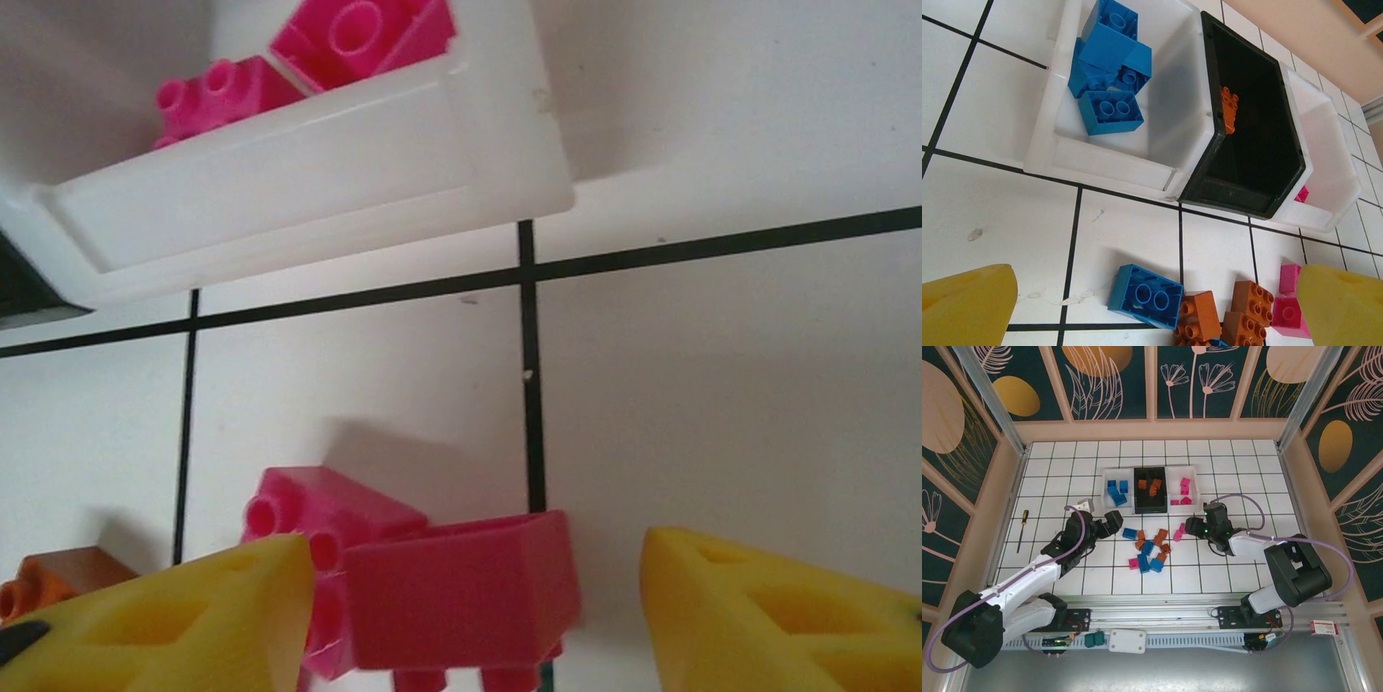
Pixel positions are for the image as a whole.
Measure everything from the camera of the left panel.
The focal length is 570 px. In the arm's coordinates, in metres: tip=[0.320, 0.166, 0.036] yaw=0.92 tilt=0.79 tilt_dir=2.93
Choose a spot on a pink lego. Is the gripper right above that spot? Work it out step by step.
Pink lego: pixel (461, 577)
Going straight down, the gripper lands at: (473, 562)
Offset right in the image ≈ 0.001 m
Offset up in the image ≈ -0.002 m
Image right, in the arm's axes = (cos(yaw), sin(yaw)) = (cos(0.92), sin(0.92)) = (0.606, 0.796)
Image up, in the arm's axes = (-sin(yaw), cos(yaw)) = (-0.796, 0.606)
Move = offset right · image right + offset up · image up = 0.001 · (0.606, 0.796) + (-0.002) · (-0.796, 0.606) = (0.002, 0.000) m
New position = tip + move = (0.320, 0.166) + (0.002, 0.000) = (0.322, 0.166) m
Length of the move = √(0.002² + 0.000²) = 0.002 m
Lined up (within 0.02 m)? 0.002 < 0.02, so yes
